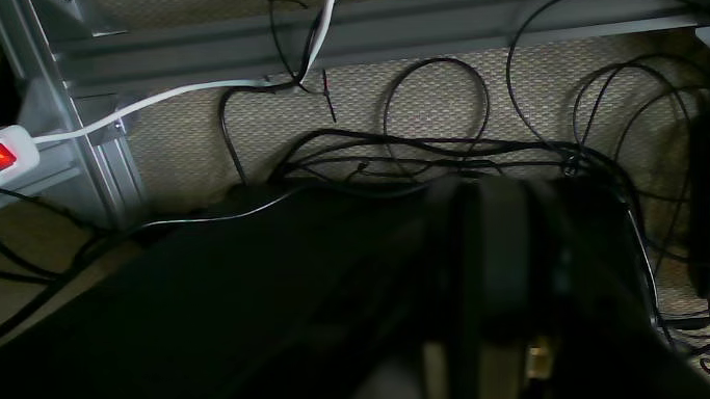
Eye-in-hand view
**Along the viewing direction, how far away is point (106, 130)?**
81.3cm, roughly.

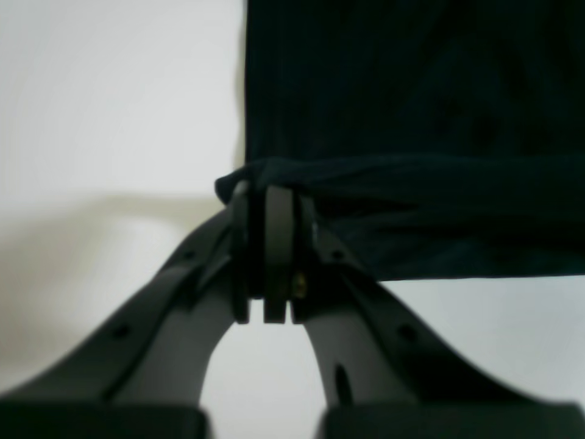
**Along the viewing direction, how far away is point (225, 364)?**
19.6cm, roughly.

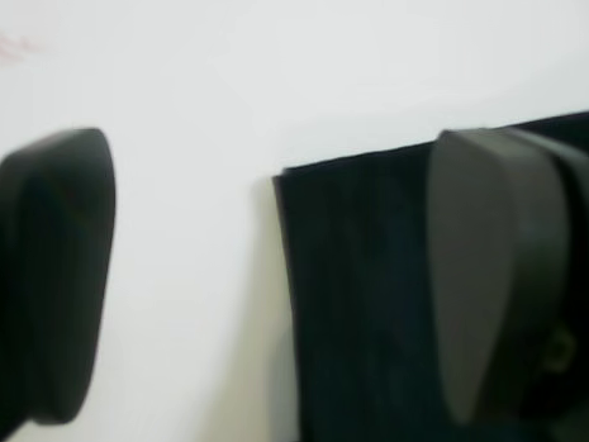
**Along the viewing direction, how far away is point (274, 262)?**
21.2cm, roughly.

